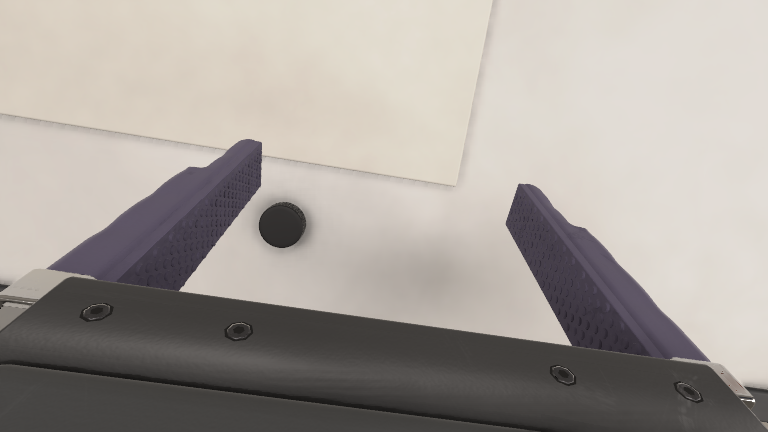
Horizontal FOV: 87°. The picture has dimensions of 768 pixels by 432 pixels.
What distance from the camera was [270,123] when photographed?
12.05 inches

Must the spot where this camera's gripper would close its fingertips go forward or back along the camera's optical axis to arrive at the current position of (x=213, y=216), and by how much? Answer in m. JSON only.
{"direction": "back", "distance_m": 0.061}

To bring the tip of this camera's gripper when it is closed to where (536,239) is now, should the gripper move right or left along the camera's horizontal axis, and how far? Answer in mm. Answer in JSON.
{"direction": "right", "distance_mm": 63}

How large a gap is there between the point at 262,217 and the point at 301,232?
3.1cm

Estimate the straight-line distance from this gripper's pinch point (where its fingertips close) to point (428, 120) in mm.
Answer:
120

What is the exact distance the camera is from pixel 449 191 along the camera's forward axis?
12.75 inches

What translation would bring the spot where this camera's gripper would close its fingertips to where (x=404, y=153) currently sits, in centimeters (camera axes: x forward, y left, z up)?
(10.5, -1.3, 3.2)

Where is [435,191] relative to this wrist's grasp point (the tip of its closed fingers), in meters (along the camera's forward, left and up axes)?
(0.116, -0.039, 0.003)

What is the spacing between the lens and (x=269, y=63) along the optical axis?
0.977 feet

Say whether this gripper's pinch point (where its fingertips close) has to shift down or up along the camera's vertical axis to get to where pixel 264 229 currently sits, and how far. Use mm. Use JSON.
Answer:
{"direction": "down", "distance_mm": 26}

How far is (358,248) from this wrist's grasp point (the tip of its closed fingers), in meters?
0.13

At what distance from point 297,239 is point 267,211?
31 millimetres

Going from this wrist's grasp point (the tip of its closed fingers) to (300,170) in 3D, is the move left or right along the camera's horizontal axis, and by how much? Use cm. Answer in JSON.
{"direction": "left", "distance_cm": 6.8}

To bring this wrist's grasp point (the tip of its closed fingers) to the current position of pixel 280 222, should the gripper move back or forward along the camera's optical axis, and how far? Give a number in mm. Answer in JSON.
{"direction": "forward", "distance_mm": 101}

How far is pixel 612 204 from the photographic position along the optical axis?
12.96 inches

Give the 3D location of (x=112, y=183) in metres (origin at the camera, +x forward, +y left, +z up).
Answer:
(0.316, 0.211, 0.025)

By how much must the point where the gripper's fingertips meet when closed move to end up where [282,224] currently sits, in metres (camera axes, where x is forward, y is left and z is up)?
(0.102, 0.080, -0.023)

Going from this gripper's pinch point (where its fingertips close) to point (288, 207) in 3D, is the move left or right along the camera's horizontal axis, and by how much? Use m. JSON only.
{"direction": "left", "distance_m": 0.075}

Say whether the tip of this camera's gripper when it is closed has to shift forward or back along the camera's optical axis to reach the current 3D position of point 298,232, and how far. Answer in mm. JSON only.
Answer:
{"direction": "forward", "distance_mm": 103}

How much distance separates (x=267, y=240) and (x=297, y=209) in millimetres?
33
